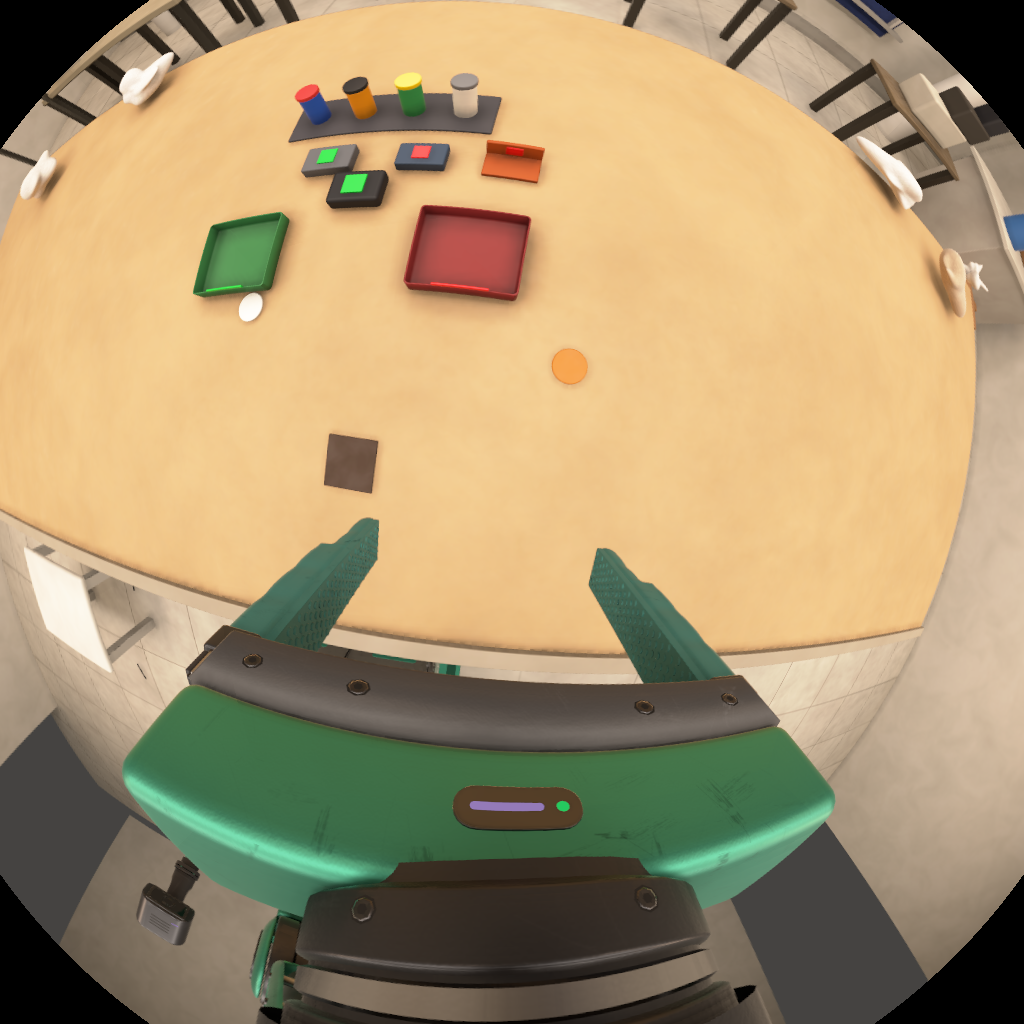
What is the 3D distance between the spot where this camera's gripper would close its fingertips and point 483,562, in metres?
0.45

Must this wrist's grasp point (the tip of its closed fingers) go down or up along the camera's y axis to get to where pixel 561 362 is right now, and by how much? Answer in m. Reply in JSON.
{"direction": "up", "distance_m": 0.263}

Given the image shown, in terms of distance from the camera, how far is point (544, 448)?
2.002ft

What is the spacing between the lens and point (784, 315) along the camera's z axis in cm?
56.7

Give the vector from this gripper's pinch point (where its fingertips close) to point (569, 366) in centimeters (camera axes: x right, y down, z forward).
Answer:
(10.6, -25.7, 36.7)

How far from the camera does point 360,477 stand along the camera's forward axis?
595 millimetres

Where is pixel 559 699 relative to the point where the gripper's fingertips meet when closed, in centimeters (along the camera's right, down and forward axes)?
(2.4, 1.5, -13.6)

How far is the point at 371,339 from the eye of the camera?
54.2cm

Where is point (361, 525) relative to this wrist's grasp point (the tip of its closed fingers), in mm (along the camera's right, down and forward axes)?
(-62, -17, -26)

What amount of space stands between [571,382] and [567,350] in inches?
2.10

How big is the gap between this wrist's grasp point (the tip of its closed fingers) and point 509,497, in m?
0.42

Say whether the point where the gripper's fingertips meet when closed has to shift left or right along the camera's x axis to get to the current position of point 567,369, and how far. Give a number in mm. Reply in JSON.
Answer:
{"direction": "right", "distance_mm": 103}

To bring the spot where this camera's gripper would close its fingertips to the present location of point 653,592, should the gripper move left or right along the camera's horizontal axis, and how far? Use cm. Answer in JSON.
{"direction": "right", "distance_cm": 7.6}

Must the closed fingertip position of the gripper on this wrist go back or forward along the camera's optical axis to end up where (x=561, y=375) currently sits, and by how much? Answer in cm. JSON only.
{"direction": "forward", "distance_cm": 37.0}

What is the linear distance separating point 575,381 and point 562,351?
0.175 feet

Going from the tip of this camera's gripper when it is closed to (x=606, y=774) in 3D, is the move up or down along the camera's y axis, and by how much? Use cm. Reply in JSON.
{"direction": "down", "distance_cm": 2.0}

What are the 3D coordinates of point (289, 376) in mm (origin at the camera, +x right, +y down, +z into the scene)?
(-382, -233, 543)

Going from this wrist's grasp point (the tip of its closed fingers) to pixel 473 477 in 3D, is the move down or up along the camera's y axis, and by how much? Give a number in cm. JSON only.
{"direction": "up", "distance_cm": 8.0}

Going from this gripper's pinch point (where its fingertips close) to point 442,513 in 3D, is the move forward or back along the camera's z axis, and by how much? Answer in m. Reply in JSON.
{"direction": "forward", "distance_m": 0.420}

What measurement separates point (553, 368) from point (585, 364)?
2.12 inches
